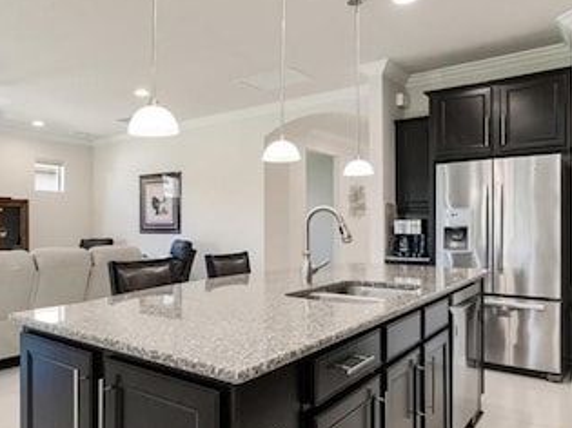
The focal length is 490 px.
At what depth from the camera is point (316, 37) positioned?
4316mm

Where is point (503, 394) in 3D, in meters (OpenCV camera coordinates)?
(1.54, 1.34, 3.89)

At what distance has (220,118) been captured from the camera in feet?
23.1

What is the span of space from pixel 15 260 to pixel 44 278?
31 centimetres

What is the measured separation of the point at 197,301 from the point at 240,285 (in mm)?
589

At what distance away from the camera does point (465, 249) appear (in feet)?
15.0

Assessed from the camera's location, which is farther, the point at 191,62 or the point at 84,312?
the point at 191,62

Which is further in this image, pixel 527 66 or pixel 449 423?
pixel 527 66

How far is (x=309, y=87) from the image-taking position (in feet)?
19.5

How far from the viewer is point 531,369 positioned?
4304 mm

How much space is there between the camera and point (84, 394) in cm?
137

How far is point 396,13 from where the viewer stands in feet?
12.9

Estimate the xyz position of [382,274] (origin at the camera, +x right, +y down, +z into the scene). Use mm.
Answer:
(571, 393, 3248)

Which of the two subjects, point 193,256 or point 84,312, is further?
point 193,256

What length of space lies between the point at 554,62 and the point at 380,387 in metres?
4.13

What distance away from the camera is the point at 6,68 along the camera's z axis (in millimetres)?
4606

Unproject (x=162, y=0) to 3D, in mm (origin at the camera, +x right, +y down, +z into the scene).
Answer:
(-906, -1518, 3413)

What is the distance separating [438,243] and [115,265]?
3.00m

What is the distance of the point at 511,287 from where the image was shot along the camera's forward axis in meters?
4.37

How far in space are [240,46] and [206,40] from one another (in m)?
0.33

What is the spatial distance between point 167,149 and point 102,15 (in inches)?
161

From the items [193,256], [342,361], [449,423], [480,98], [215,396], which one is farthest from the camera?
[193,256]

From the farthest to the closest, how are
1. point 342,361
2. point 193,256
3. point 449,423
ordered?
point 193,256
point 449,423
point 342,361
